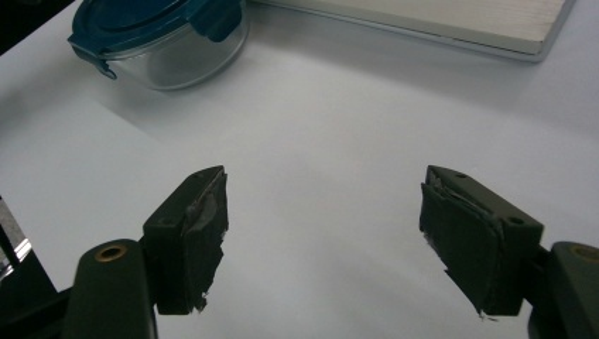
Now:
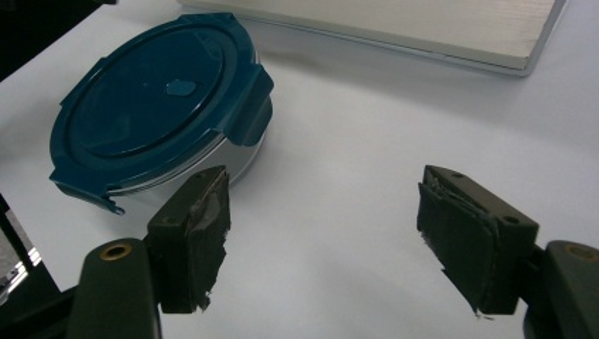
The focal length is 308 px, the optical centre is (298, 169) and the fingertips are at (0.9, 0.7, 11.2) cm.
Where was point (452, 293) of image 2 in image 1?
[457, 291]
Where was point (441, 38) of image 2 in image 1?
[450, 21]
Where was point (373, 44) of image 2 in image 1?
[377, 27]
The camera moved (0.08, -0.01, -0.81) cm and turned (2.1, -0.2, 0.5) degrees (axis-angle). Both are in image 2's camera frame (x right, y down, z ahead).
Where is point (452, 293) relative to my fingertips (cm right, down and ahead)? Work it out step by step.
Same point in image 1: (457, 291)
Lens distortion: small
With the camera's turn undone = (457, 291) rotated by (-2.1, 0.2, -0.5) degrees = (462, 303)
Disparity in x = 462 - 452 = 10 px
Pixels from centre = 462 - 298 = 164 px
Depth = (focal length · move right - pixels from centre · move ahead) / disparity = (308 · 0.08 - 164 · (-0.81)) / 10 = (24.64 - (-132.84)) / 10 = 157.48 / 10 = 15.7 cm
Right of the camera = (x - centre x) · depth / focal length = (452 - 298) · 15.7 / 308 = 7.8 cm
Down from the camera = (y - centre y) · depth / focal length = (293 - 169) · 15.7 / 308 = 6.3 cm
Offset = (right, down, depth) - fingertips = (7.8, 6.3, 15.7) - (0.9, 0.7, 11.2) = (6.9, 5.6, 4.5) cm
Between the fingers? no
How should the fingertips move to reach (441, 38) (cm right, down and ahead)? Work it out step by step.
Same point in image 1: (450, 21)
Lens distortion: small
With the camera's turn undone = (450, 21) rotated by (-2.1, 0.2, -0.5) degrees = (448, 33)
Disparity in x = 448 - 441 = 7 px, too small to triangulate
Depth by eye ≈ 22.2 cm
Right of the camera = (x - centre x) · depth / focal length = (441 - 298) · 22.2 / 308 = 10.3 cm
Down from the camera = (y - centre y) · depth / focal length = (38 - 169) · 22.2 / 308 = -9.4 cm
Offset = (right, down, depth) - fingertips = (10.3, -9.4, 22.2) - (0.9, 0.7, 11.2) = (9.4, -10.1, 11.0) cm
Between the fingers? no
